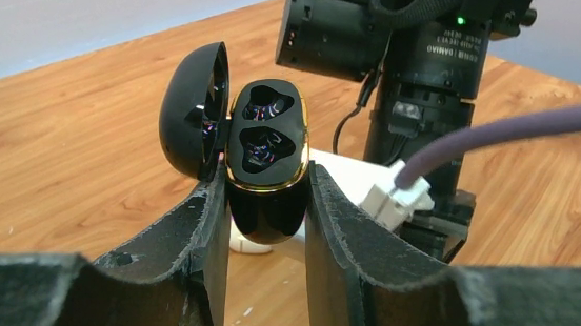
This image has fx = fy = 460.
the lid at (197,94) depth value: 5 inches
